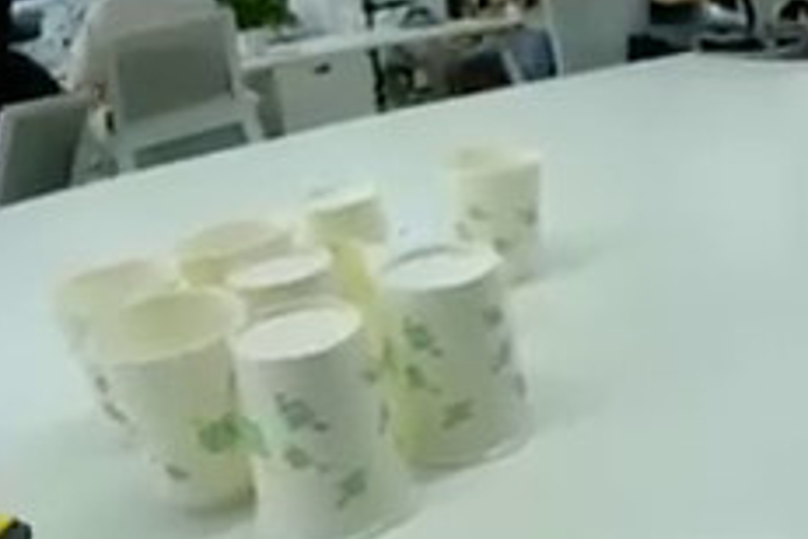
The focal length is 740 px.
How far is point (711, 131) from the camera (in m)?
0.84
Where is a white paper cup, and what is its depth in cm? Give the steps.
Position in the image: (334, 477)
Endpoints: (255, 444), (391, 408)
Size in pixels = sqrt((391 - 255)^2 + (444 - 408)^2) = 141 px
Actual size: about 5.5 cm
Distance = focal length * actual size / size in pixels = 740 * 5.5 / 141 = 28.9 cm
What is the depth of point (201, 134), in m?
2.27
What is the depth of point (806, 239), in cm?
49.2
